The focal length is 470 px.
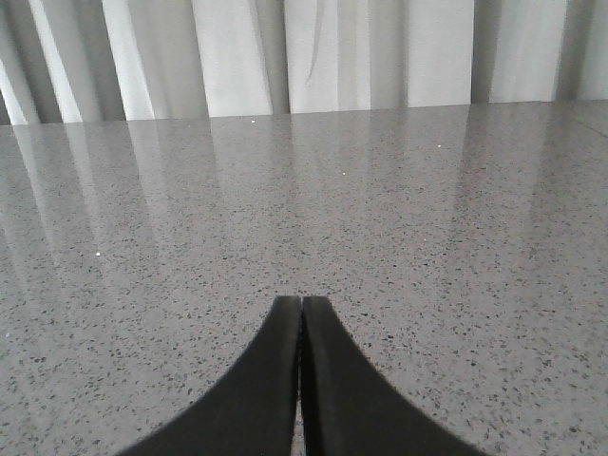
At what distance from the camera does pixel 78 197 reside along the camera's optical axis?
18.59 inches

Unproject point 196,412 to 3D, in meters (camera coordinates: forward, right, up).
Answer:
(0.066, -0.015, -0.027)

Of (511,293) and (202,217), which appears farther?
(202,217)

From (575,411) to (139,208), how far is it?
1.208 feet

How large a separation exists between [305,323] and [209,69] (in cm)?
67.9

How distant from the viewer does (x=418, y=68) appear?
690 mm

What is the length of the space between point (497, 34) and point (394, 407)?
725 mm

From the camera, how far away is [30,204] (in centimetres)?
46.1

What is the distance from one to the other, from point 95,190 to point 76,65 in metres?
0.342

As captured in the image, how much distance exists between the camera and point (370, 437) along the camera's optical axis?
60mm

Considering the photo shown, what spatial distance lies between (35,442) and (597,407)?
0.253 meters

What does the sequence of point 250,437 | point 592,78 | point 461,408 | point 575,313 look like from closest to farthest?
point 250,437, point 461,408, point 575,313, point 592,78

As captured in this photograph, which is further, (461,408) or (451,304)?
(451,304)

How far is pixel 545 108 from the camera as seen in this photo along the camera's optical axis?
26.10 inches

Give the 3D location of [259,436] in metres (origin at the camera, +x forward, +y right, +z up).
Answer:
(0.060, -0.005, -0.028)

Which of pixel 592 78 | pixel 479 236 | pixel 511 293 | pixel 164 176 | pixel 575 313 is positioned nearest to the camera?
pixel 575 313

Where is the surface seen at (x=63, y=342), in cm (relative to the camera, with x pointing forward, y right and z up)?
(27.4, -13.8, -7.3)

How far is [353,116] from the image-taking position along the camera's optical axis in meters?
0.687

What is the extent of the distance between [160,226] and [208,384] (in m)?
0.197

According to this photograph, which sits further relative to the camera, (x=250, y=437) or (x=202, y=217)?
(x=202, y=217)

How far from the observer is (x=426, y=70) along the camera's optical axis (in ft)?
2.268

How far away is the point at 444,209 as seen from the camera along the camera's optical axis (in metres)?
0.401

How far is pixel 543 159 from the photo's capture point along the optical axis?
1.613 feet
